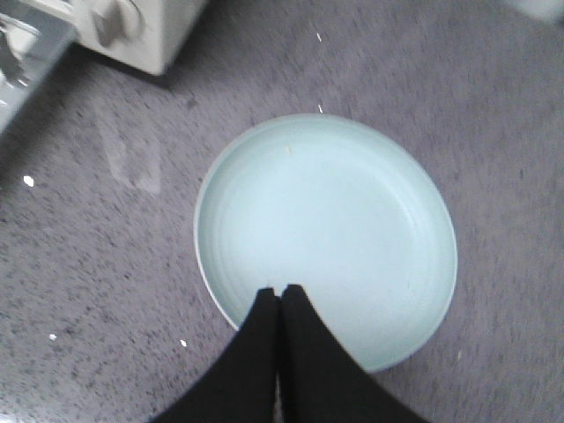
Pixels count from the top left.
Q1. The pale green plate at (x=326, y=239) or the spot at (x=406, y=48), farther from camera?
A1. That would be the spot at (x=406, y=48).

Q2. how about the spot at (x=187, y=282), is it farther than 0.2 metres from the camera
True or false?
A2. true

Q3. For this image, determine the depth of the spot at (x=404, y=284). A rough figure will do.
A3. Maybe 0.34 metres.

Q4. What is the distance between the camera and the spot at (x=236, y=370)? A rough figure will do.
A4. Somewhere near 0.08 metres.

Q5. How far apart are the pale green plate at (x=326, y=239) and the spot at (x=404, y=284) in real space, point to point? A rough figure will do.
A5. About 0.07 metres, straight-line.

Q6. what is distance of the spot at (x=141, y=43) to the camera
A rough figure will do.
A6. It's about 0.30 metres away.

Q7. How far does the spot at (x=187, y=282) sit from the spot at (x=76, y=259)? A rough figure will do.
A7. Looks like 0.07 metres.

